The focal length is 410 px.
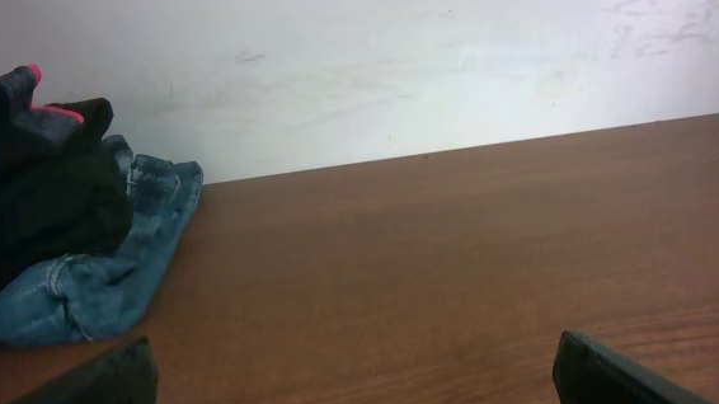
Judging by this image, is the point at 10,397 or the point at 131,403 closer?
the point at 131,403

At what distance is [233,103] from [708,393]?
575 millimetres

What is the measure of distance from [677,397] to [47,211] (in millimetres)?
426

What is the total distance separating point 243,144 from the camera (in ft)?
1.991

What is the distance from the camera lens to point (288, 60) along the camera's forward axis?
563 mm

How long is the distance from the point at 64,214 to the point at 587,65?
0.697 m

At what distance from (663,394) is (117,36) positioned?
625 millimetres

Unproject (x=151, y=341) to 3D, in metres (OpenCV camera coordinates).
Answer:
(-0.179, 0.120, 0.351)

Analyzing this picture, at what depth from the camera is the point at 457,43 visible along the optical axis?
0.586m

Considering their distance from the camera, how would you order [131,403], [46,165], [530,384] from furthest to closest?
[46,165]
[530,384]
[131,403]

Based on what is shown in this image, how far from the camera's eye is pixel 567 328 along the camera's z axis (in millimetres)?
324

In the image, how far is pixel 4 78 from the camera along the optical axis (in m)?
0.348

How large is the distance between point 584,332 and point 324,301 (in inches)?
8.52

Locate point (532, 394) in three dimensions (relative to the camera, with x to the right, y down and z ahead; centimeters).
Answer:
(11.8, 13.1, 27.6)

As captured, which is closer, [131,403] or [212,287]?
[131,403]

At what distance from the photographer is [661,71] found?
0.653 m

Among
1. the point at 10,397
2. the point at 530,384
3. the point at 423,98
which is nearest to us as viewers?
the point at 530,384

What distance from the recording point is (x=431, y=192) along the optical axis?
0.543 metres

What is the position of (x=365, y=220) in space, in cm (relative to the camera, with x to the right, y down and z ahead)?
(0.7, 2.2, 49.6)

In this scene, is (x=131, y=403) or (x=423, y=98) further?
(x=423, y=98)

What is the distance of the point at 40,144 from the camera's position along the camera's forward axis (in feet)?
1.182

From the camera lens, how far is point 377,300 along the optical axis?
37.2cm

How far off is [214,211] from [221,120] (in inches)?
5.26
